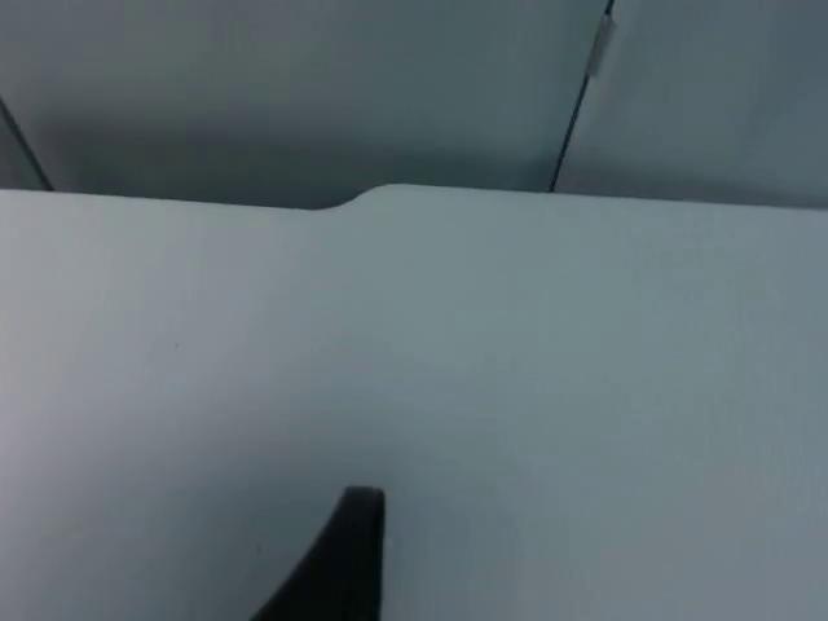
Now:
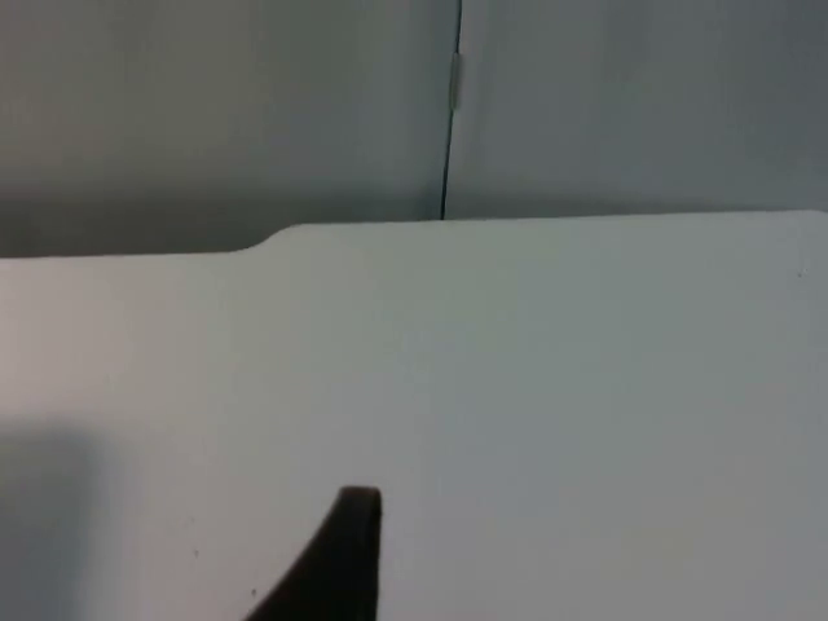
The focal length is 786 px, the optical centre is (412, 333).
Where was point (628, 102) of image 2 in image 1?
[800, 84]
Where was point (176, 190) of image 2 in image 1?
[263, 136]
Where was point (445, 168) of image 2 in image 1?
[568, 138]
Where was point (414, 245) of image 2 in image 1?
[522, 225]
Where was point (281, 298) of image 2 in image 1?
[369, 277]
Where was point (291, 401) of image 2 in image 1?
[372, 404]
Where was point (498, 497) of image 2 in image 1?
[591, 546]
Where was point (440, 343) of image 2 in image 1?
[541, 351]
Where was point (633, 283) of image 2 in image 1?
[770, 298]
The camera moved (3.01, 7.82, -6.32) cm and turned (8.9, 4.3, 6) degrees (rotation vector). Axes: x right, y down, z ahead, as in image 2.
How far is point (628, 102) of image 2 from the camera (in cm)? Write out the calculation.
Match in image 1: (800, 84)
Lens distortion: small
With the camera's turn undone = (800, 84) rotated by (-8.9, -4.3, -6) degrees = (696, 185)
Shift in y = 185 - 102 = 83 px
Pixels from centre = 185 - 333 = -148 px
Depth = (focal length · move down - pixels from centre · move ahead) / shift = (786 · 7.82 - (-148) · (-6.32)) / 83 = (6146.52 - 935.36) / 83 = 5211.16 / 83 = 62.8 cm
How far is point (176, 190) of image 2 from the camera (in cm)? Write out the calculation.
Match in image 1: (263, 136)
Lens distortion: small
With the camera's turn undone = (263, 136) rotated by (-8.9, -4.3, -6) degrees = (192, 279)
Shift in y = 279 - 190 = 89 px
Pixels from centre = 279 - 333 = -54 px
Depth = (focal length · move down - pixels from centre · move ahead) / shift = (786 · 7.82 - (-54) · (-6.32)) / 89 = (6146.52 - 341.28) / 89 = 5805.24 / 89 = 65.2 cm
